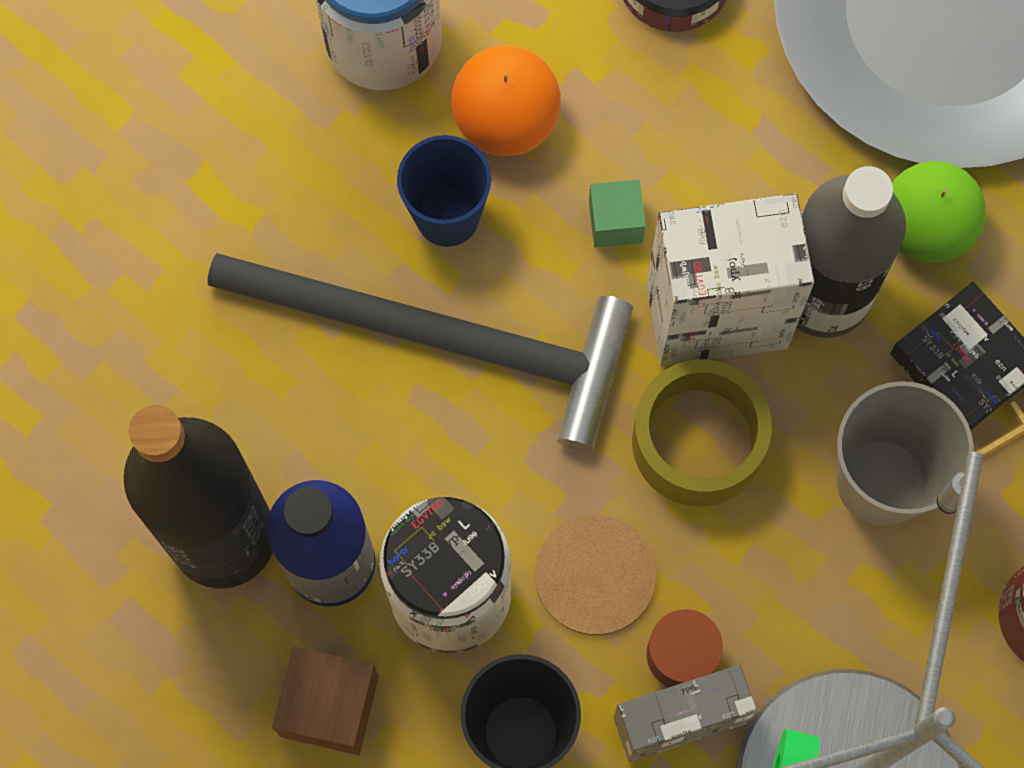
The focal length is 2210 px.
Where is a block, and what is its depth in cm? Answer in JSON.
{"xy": [617, 213], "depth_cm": 159.4}
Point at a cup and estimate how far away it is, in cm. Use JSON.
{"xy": [444, 188], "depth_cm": 163.2}
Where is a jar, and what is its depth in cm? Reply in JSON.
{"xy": [447, 574], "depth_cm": 141.7}
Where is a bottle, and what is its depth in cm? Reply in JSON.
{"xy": [321, 542], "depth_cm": 141.8}
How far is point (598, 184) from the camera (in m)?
1.600
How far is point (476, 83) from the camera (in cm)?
158.6
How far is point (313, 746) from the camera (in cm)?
152.8
